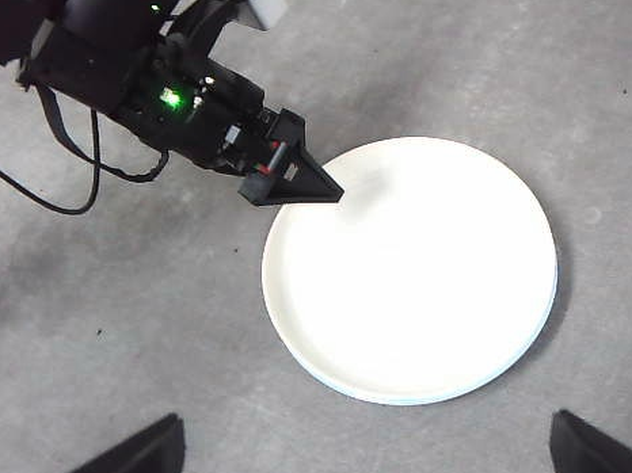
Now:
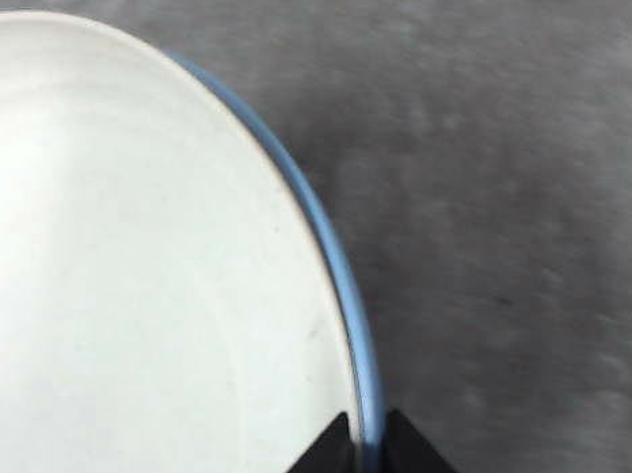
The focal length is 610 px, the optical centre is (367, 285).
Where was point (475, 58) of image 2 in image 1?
[498, 115]
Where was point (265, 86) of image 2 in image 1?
[377, 99]
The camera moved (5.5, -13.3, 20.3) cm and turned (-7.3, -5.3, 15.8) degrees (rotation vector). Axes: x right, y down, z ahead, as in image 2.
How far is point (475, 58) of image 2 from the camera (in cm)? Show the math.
In image 1: (498, 115)
Lens distortion: small
Corrected for the turn = (498, 115) rotated by (7.3, 5.3, -15.8) degrees = (499, -16)
Disparity in y = -16 - 58 = -74 px
Pixels from centre = -16 - 285 = -301 px
Depth = (focal length * move down - pixels from centre * move ahead) / disparity = (610 * (-13.3) - (-301) * 20.3) / (-74) = (-8113 - (-6110.3)) / (-74) = -2002.7 / (-74) = 27.1 cm
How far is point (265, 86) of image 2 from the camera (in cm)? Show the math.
In image 1: (377, 99)
Lens distortion: small
Corrected for the turn = (377, 99) rotated by (7.3, 5.3, -15.8) degrees = (370, 7)
Disparity in x = 370 - 265 = 105 px
Pixels from centre = 370 - 367 = 3 px
Depth = (focal length * move right - pixels from centre * move ahead) / disparity = (610 * 5.5 - 3 * 20.3) / 105 = (3355 - 60.9) / 105 = 3294.1 / 105 = 31.4 cm
